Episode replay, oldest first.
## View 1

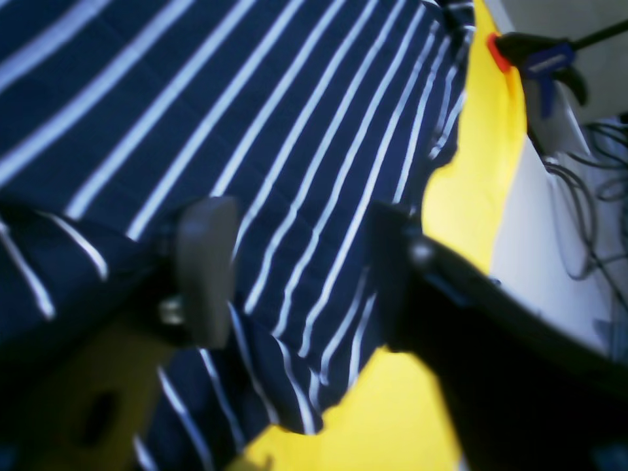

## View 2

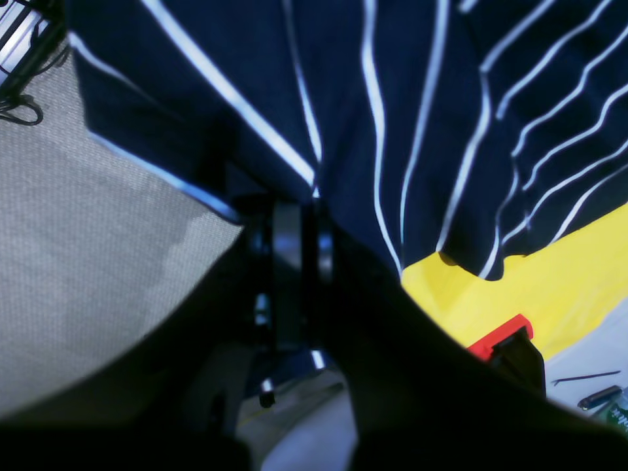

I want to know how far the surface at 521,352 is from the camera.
27.1 cm
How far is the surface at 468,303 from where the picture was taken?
24.3 cm
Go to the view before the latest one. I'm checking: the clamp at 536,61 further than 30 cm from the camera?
yes
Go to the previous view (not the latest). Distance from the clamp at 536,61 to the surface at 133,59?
49.7 cm
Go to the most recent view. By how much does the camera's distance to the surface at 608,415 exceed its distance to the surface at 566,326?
14.3 cm
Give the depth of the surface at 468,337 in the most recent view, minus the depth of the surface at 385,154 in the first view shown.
-4.2 cm
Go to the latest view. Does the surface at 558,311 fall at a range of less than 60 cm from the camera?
yes
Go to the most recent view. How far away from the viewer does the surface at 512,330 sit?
27.4 cm
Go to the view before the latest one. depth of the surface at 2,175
13.8 cm
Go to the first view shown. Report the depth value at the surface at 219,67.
21.4 cm
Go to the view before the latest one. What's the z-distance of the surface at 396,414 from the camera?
27.7 cm
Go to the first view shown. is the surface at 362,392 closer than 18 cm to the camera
no
